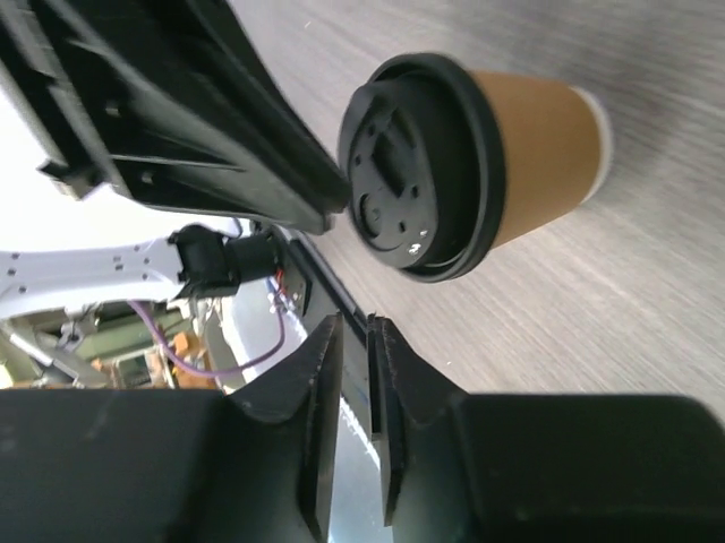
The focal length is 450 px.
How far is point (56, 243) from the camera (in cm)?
76.9
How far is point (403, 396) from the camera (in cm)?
7.8
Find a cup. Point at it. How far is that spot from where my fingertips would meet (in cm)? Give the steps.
Where the fingertips would meet: pixel (355, 324), depth ≈ 14.9 cm
Cup: pixel (459, 158), depth ≈ 14.6 cm
Ahead = object depth - fingertip depth = 14.6 - 14.9 = -0.3 cm
Right of the fingertips ≈ 3.4 cm
Down from the fingertips ≈ -5.5 cm
Distance = √(ahead² + right² + down²) = √((-0.3)² + 3.4² + (-5.5)²) = 6.5 cm
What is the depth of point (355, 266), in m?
0.438
